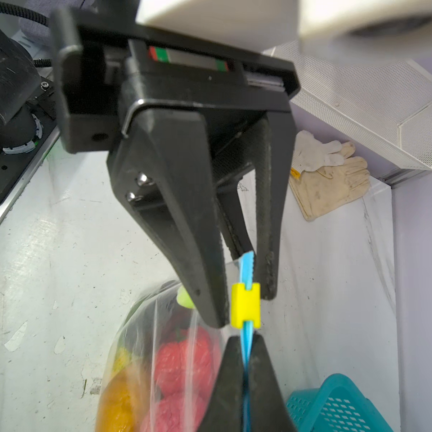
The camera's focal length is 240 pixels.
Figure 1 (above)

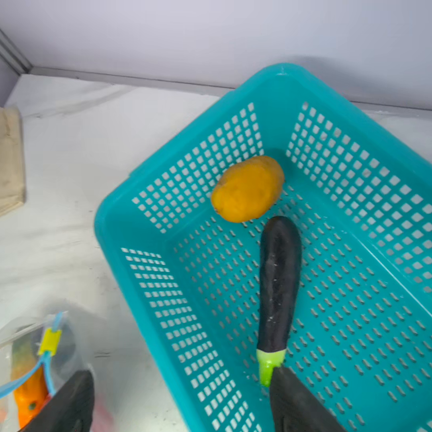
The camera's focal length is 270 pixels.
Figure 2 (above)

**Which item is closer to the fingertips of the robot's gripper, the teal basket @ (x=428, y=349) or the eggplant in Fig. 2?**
eggplant

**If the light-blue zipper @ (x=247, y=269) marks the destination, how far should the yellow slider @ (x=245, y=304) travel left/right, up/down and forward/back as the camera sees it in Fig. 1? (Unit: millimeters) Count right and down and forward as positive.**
1, -11, 6

